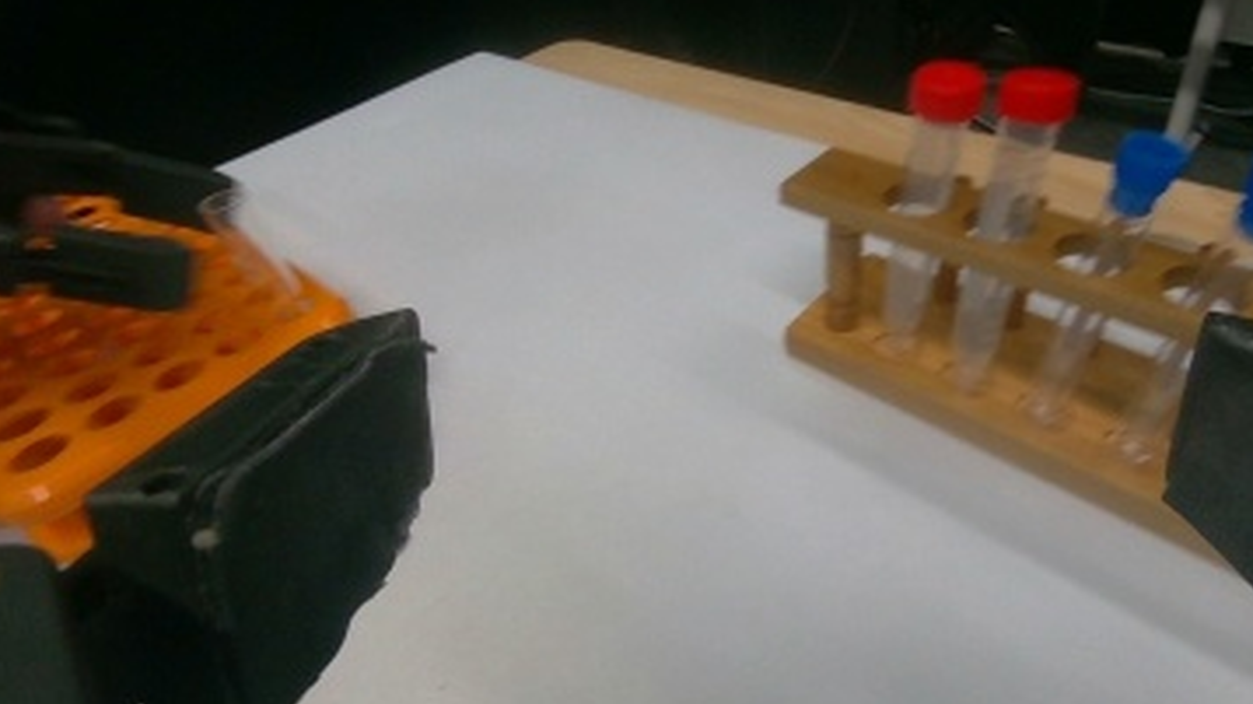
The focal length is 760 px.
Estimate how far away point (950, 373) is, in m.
0.287
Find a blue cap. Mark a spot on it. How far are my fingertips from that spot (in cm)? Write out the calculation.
Where the fingertips would meet: at (780, 340), depth: about 11.2 cm
Blue cap: at (1149, 162), depth: about 19.9 cm
Ahead = object depth - fingertip depth = 19.9 - 11.2 = 8.7 cm
Right of the fingertips: about 10.4 cm
Down from the fingertips: about -4.2 cm
Straight-line distance = sqrt(ahead^2 + right^2 + down^2) = sqrt(8.7^2 + 10.4^2 + (-4.2)^2) = 14.2 cm
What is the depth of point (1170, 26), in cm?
189.7
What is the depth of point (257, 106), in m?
1.074
